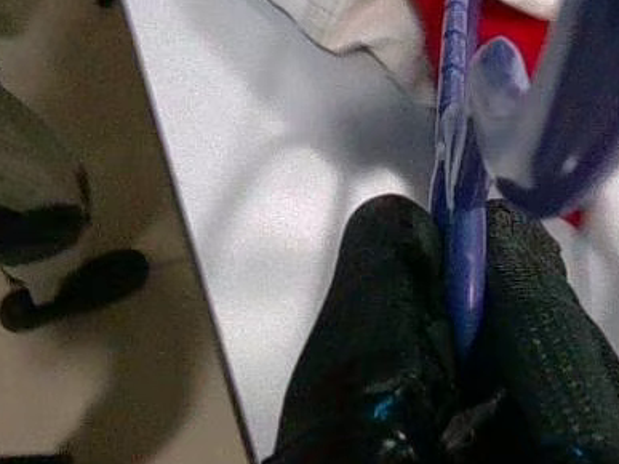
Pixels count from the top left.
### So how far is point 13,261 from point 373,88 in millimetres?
574 mm

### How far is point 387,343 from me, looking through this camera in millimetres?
62 mm

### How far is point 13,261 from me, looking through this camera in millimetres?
721 mm

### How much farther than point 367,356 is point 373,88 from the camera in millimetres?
199 mm

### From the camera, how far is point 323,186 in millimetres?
244 mm

